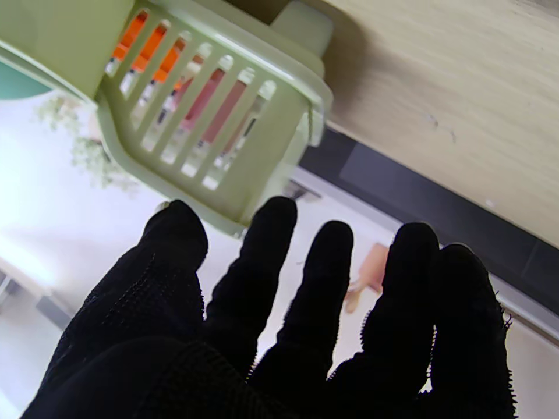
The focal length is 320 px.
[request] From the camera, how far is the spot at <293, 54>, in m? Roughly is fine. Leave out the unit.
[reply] 0.25
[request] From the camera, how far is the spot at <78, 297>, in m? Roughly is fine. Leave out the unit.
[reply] 0.80
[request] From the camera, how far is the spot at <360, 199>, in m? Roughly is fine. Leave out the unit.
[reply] 0.67
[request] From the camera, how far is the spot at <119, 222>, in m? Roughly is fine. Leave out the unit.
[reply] 0.80
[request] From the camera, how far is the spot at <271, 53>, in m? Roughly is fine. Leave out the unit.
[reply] 0.24
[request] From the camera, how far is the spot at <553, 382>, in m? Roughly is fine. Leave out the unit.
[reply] 0.57
